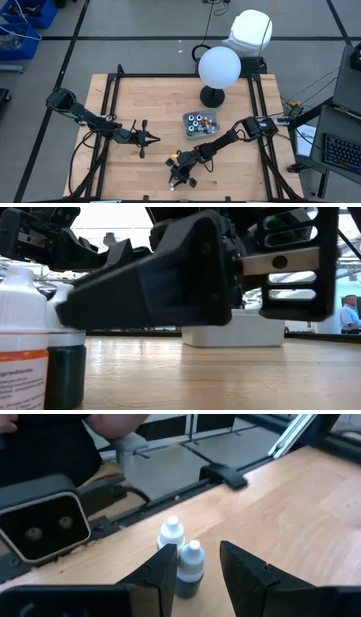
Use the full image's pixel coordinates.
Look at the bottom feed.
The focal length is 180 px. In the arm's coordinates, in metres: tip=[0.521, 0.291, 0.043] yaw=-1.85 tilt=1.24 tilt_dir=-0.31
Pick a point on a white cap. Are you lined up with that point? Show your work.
White cap: at (191, 569)
Where the gripper would land if it went straight down: (191, 579)
Gap right in the picture ~ -0.004 m
Gap up in the picture ~ -0.014 m (as if seen from straight overhead; perspective puts the point's pixel above the landing spot)
Picture right, in the arm's axes = (cos(yaw), sin(yaw)) = (cos(-1.85), sin(-1.85)) = (-0.276, -0.961)
Picture up, in the arm's axes = (-sin(yaw), cos(yaw)) = (0.961, -0.276)
Move = gap right * picture right + gap up * picture up = -0.004 * (-0.276, -0.961) + (-0.014) * (0.961, -0.276) = (-0.012, 0.008) m
Target = tip + move = (0.521, 0.291) + (-0.012, 0.008) = (0.509, 0.299) m
Length of the move = sqrt((-0.012)**2 + 0.008**2) = 0.014 m
Lined up (within 0.02 m)? 0.014 < 0.02, so yes
